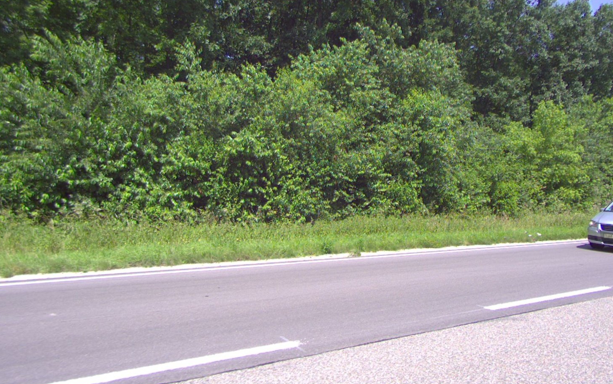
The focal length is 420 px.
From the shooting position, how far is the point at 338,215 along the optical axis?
51.9ft

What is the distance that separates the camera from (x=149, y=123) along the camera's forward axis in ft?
40.5

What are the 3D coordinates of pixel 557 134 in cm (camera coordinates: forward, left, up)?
(2493, -1439, 319)

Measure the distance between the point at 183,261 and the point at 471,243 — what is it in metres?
8.47

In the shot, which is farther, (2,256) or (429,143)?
(429,143)

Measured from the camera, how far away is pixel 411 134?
52.4 ft

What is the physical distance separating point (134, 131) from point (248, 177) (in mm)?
3594

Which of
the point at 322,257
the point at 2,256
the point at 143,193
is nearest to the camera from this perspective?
the point at 2,256

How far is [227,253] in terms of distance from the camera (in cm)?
891

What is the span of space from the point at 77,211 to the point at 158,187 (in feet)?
11.1

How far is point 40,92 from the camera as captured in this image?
375 inches

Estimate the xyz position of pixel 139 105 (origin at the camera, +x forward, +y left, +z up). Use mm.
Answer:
(11480, 4720, 2355)

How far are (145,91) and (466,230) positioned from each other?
38.2ft

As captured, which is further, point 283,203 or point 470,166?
point 470,166

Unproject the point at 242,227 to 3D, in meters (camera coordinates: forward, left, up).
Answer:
(11.60, 1.82, -0.96)

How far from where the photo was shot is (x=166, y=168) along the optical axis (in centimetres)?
1160

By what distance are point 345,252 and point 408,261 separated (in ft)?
5.87

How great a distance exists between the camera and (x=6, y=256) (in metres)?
7.07

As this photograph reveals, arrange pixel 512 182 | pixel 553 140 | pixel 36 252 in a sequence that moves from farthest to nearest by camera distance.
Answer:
1. pixel 553 140
2. pixel 512 182
3. pixel 36 252

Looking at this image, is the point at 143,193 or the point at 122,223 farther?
the point at 143,193

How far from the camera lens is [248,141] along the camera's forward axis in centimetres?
1246

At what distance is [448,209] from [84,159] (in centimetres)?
1407

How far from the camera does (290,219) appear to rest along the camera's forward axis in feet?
45.0
